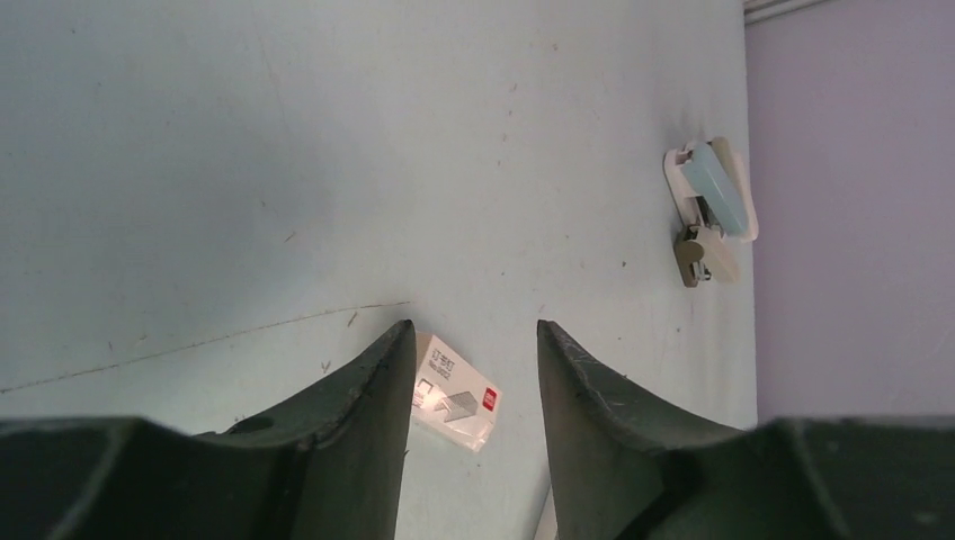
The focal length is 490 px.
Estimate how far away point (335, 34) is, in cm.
17.3
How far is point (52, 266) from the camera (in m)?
0.11
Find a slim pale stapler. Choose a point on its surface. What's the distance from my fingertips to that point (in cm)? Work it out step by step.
Where the fingertips would meet: at (474, 329), depth ≈ 14.9 cm
Slim pale stapler: at (704, 169), depth ≈ 42.4 cm
Ahead = object depth − fingertip depth = 42.4 − 14.9 = 27.5 cm
Right of the fingertips ≈ 19.9 cm
Down from the fingertips ≈ -10.8 cm
Total distance = √(ahead² + right² + down²) = √(27.5² + 19.9² + (-10.8)²) = 35.6 cm
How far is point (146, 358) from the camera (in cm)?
12.7
